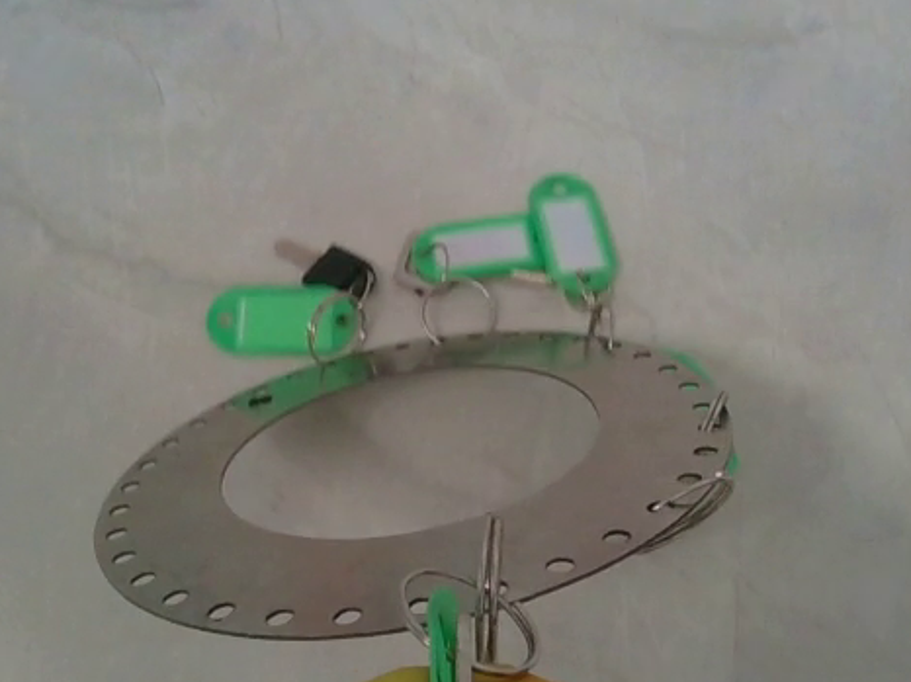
Question: If the green-tagged key at (x=253, y=319) were pushed straight away from the green tag at (x=571, y=225), which way would it move from the camera's view, left or right?
Answer: left

Question: Dragging a cursor across the photo from the left edge to the right edge, which would it pass first, the green-tagged key at (x=253, y=319) or the green tag at (x=571, y=225)?
Answer: the green-tagged key

